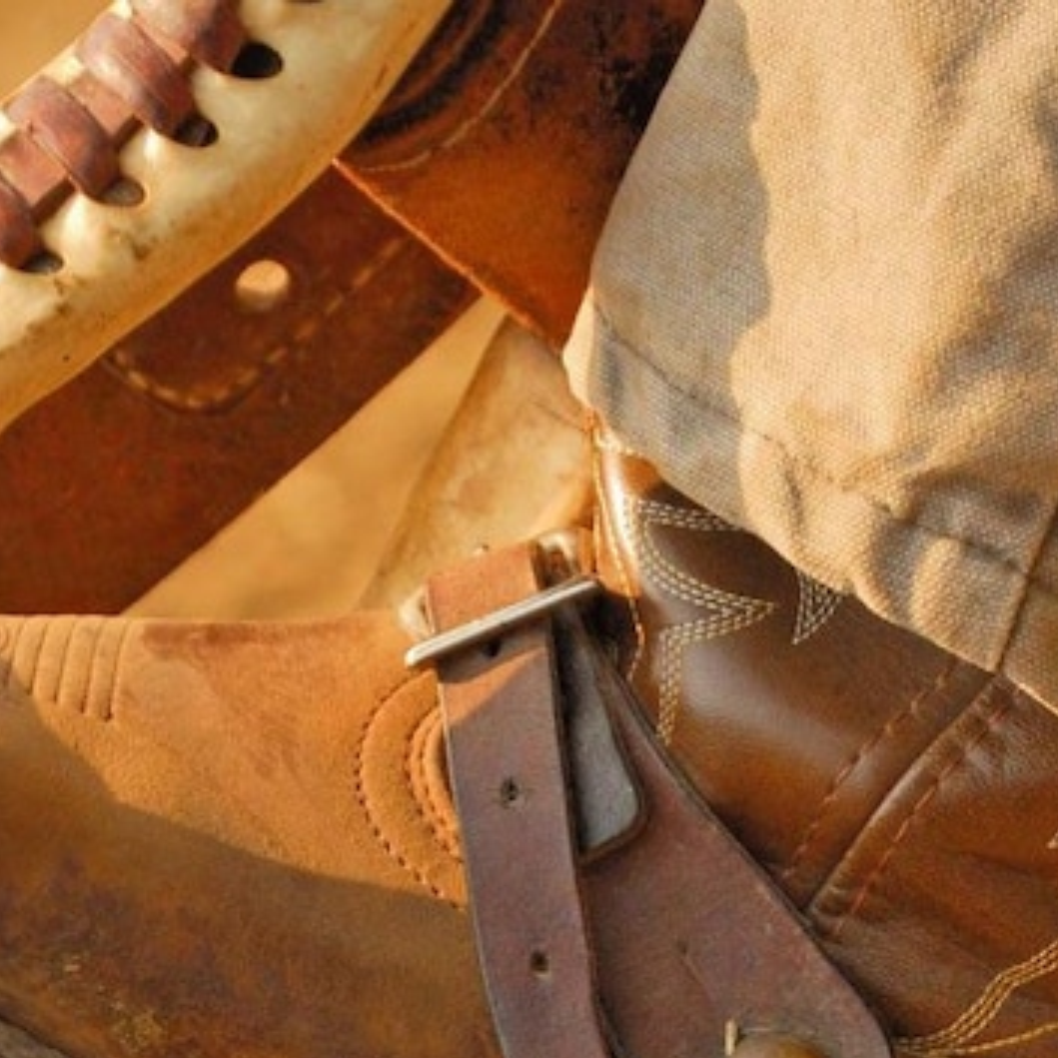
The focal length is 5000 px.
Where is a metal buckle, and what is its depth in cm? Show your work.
Position in the image: (508, 612)
Edges: (406, 666), (597, 576)
Span in pixels = √((597 − 406)² + (666 − 576)²) = 211 px
True span ≈ 3.2 cm
Depth = focal length × true span ÷ span in pixels = 5000 × 3.2 ÷ 211 = 75.8 cm
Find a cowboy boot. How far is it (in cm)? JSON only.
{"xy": [511, 975], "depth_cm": 75.7}
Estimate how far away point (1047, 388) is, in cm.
68.6
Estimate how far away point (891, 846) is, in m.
0.748
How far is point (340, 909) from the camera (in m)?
0.771
